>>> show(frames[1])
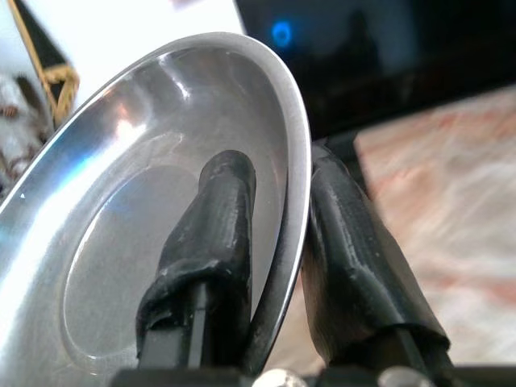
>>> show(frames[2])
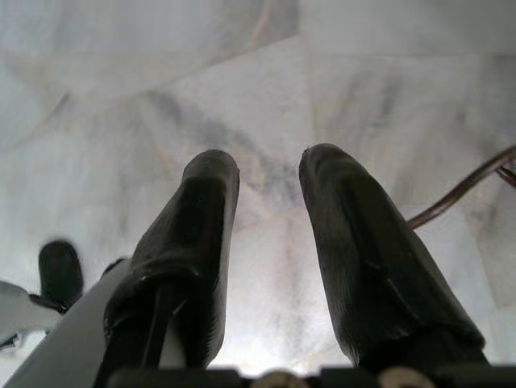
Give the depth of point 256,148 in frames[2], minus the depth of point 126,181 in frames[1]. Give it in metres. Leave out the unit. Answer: 0.454
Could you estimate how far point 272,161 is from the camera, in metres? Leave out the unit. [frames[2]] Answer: 0.646
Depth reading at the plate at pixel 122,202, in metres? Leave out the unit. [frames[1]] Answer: 0.183
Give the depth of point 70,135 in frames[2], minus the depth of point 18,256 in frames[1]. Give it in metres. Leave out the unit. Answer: 0.416
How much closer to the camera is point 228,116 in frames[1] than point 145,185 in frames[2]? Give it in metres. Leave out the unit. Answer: 0.476
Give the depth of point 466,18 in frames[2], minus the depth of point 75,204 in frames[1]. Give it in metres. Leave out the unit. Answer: 0.673
